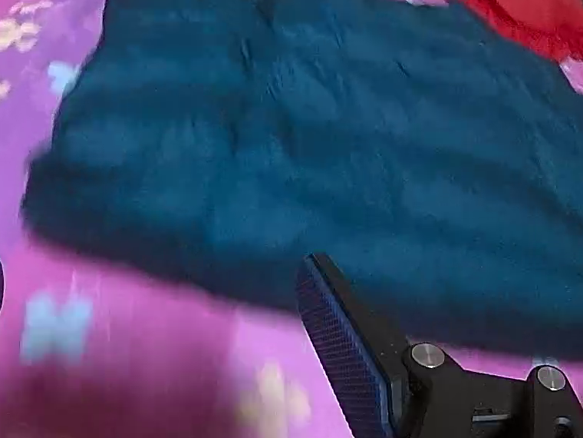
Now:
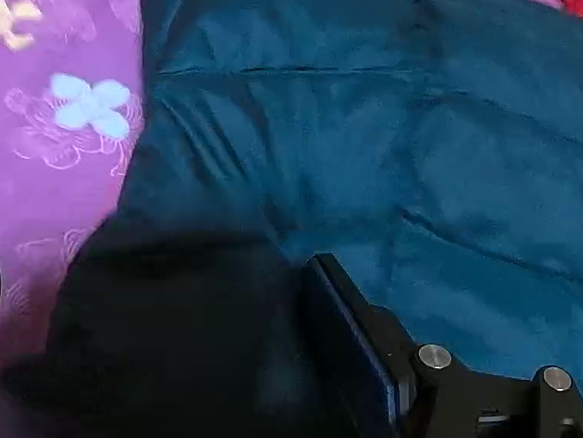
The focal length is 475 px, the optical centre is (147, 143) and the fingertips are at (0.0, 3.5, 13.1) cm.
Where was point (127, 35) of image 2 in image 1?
[94, 40]
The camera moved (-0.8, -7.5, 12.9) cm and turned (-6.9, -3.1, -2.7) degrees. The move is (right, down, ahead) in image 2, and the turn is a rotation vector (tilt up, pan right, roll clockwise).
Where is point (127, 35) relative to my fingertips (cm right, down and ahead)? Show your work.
Match in image 1: (94, 40)
Lens distortion: small
Corrected for the turn = (94, 40) rotated by (6.9, 3.1, 2.7) degrees = (125, -23)
Disparity in y = -23 - 35 = -58 px
Pixels from centre = -23 - 143 = -166 px
Depth = (focal length * move down - pixels from centre * move ahead) / disparity = (475 * (-7.5) - (-166) * 12.9) / (-58) = (-3562.5 - (-2141.4)) / (-58) = -1421.1 / (-58) = 24.5 cm
Right of the camera = (x - centre x) * depth / focal length = (127 - 147) * 24.5 / 475 = -1.0 cm
Down from the camera = (y - centre y) * depth / focal length = (35 - 143) * 24.5 / 475 = -5.6 cm
Offset = (right, down, depth) - fingertips = (-1.0, -5.6, 24.5) - (0.0, 3.5, 13.1) = (-1.0, -9.1, 11.4) cm
Between the fingers? no
